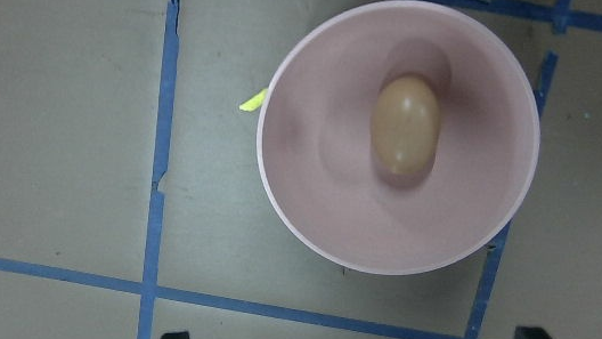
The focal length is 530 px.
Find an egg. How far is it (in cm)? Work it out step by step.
Pixel: (407, 113)
Endpoints: (405, 77), (405, 174)
Size in the image = 174 - 77 = 97 px
Real size ≈ 5.8 cm
Depth = focal length · real size / size in the image = 530 · 5.8 / 97 = 31.7 cm
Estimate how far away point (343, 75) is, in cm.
32.4
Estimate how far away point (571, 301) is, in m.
0.377
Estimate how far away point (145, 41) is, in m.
0.339
